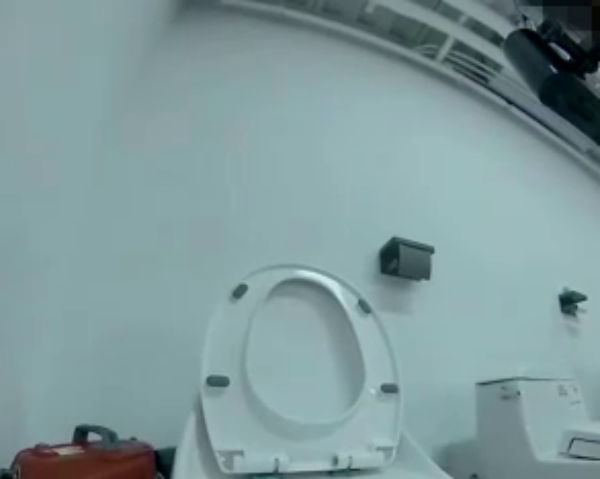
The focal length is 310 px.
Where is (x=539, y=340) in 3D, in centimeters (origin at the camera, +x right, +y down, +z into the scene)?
(115.1, 40.8, 119.0)

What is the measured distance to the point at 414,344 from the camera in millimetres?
1002

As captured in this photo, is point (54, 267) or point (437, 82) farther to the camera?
point (437, 82)

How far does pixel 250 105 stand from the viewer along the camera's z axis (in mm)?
1345

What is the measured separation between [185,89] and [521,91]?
2.186 metres

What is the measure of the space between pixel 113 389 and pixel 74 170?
29.15 inches

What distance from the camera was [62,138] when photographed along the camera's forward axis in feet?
3.050

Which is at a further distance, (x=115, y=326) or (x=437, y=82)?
(x=437, y=82)

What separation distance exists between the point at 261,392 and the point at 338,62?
1.755 m

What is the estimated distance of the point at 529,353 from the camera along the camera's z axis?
1.138 meters

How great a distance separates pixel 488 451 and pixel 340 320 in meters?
0.619

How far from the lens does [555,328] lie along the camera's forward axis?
1.263 metres

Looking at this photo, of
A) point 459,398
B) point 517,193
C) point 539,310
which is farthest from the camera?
point 517,193

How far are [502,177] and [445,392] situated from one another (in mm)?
1321

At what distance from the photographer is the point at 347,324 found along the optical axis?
0.604m

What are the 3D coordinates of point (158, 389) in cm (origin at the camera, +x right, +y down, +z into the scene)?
(-39.9, 38.7, 74.2)

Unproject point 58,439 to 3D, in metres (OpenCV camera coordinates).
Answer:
(-0.674, 0.475, 0.602)

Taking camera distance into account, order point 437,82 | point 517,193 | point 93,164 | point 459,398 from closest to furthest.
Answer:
1. point 459,398
2. point 93,164
3. point 517,193
4. point 437,82

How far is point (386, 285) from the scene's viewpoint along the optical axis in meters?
1.086

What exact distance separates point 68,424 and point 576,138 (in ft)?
11.616

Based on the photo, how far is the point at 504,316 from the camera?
3.901ft

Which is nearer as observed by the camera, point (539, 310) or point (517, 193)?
point (539, 310)

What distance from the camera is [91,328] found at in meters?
0.779
